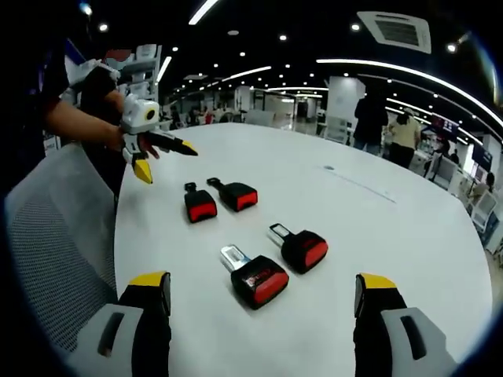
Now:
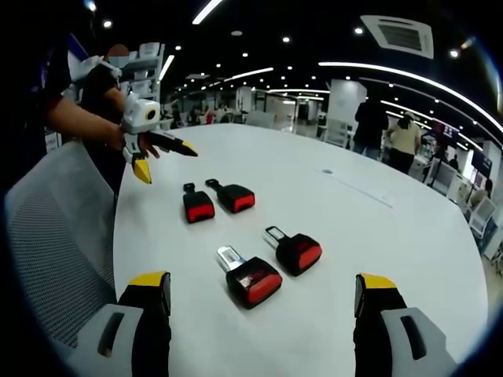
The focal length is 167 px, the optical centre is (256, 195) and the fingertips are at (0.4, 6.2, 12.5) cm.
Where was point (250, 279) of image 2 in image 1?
[256, 278]
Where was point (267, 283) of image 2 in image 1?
[274, 282]
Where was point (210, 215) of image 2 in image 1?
[212, 214]
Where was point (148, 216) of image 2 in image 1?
[149, 216]
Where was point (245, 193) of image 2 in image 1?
[248, 191]
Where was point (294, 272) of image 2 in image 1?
[300, 270]
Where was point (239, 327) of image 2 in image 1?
[244, 329]
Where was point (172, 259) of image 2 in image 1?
[174, 259]
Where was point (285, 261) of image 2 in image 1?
[291, 258]
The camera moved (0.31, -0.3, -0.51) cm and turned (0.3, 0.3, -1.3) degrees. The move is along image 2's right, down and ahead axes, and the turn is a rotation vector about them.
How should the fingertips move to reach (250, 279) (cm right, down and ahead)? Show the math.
In image 1: (256, 278)
Lens distortion: small
Without the rotation = (256, 278) rotated by (-0.3, -0.3, 1.3) degrees = (253, 279)
Parallax in x = 253 − 250 = 3 px, too small to triangulate
Depth ≈ 15.5 cm
Right of the camera ≈ -0.6 cm
Down from the camera ≈ 8.6 cm
Offset = (right, down, depth) − fingertips = (-0.6, 8.6, 15.5) − (0.4, 6.2, 12.5) = (-1.0, 2.4, 3.0) cm
Between the fingers? no
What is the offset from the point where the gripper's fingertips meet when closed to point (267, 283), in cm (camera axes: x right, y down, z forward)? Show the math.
In image 1: (274, 282)
Lens distortion: small
Without the rotation = (274, 282) rotated by (-0.3, -0.3, 1.3) degrees = (271, 283)
Parallax in x = 271 − 267 = 4 px, too small to triangulate
Depth ≈ 15.6 cm
Right of the camera ≈ 1.2 cm
Down from the camera ≈ 9.2 cm
Offset = (right, down, depth) − fingertips = (1.2, 9.2, 15.6) − (0.4, 6.2, 12.5) = (0.8, 3.0, 3.1) cm
Between the fingers? no
